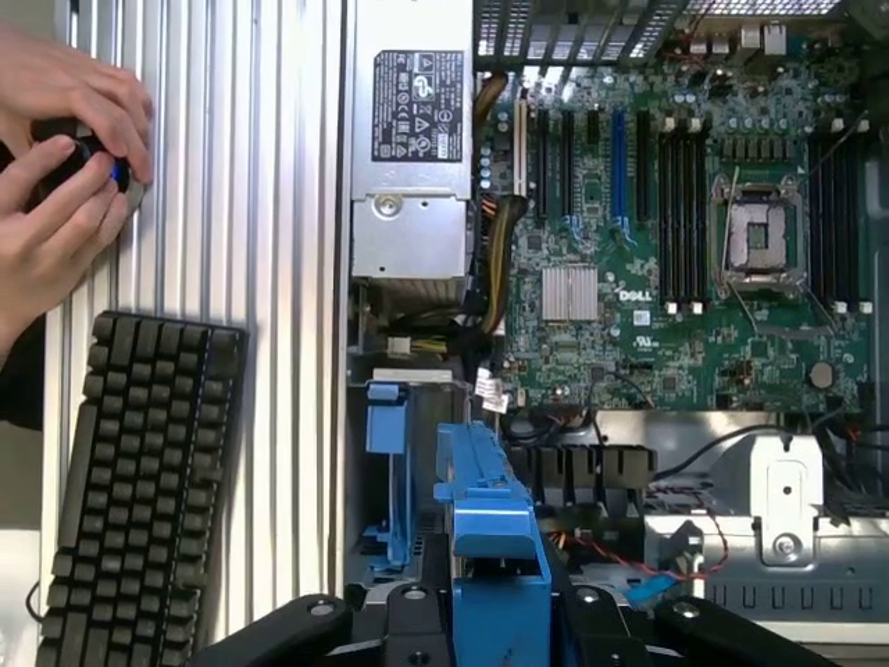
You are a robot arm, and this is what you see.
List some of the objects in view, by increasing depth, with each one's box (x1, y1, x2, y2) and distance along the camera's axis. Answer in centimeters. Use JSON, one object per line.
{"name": "blue plastic latch", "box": [365, 382, 407, 454], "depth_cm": 30.4}
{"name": "silver metal bracket", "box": [711, 434, 824, 567], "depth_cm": 35.3}
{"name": "silver heat sink", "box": [542, 265, 599, 322], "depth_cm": 43.1}
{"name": "black keyboard", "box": [38, 313, 246, 667], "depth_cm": 43.2}
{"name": "green motherboard", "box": [479, 58, 872, 413], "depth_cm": 43.7}
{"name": "open metal computer case", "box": [42, 0, 889, 645], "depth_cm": 44.0}

